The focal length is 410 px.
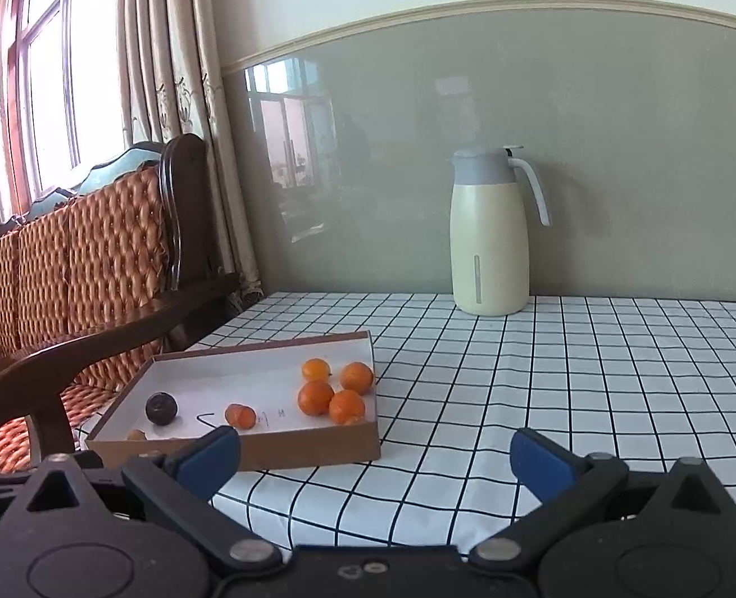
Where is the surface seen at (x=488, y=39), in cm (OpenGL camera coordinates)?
(21.8, 48.7, -64.8)

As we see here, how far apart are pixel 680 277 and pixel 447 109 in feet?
1.793

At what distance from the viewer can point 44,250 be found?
1.079 metres

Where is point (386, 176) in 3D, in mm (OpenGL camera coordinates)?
(37, 244, -814)

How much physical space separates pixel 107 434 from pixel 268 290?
628 millimetres

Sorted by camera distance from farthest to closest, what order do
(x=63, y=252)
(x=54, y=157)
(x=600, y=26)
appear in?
(x=54, y=157) → (x=63, y=252) → (x=600, y=26)

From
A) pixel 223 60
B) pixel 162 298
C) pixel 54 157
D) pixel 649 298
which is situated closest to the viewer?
pixel 649 298

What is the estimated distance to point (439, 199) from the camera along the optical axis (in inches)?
31.05

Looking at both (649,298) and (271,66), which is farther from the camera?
(271,66)

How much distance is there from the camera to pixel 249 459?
0.382m

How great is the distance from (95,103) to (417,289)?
135.0cm

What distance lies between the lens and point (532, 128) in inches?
26.61

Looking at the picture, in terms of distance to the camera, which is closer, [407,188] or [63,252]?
[407,188]

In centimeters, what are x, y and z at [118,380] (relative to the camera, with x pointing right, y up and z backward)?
(-64.5, -19.7, -92.9)

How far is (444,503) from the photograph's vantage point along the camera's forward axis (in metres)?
0.318

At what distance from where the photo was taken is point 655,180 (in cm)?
61.0

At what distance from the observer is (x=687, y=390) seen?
0.389 metres

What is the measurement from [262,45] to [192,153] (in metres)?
0.300

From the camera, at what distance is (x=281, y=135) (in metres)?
0.870

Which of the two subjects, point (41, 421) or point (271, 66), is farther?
point (271, 66)

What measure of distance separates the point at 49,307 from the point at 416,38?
50.37 inches

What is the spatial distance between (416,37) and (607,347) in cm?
64.8

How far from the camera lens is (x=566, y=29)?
585 millimetres
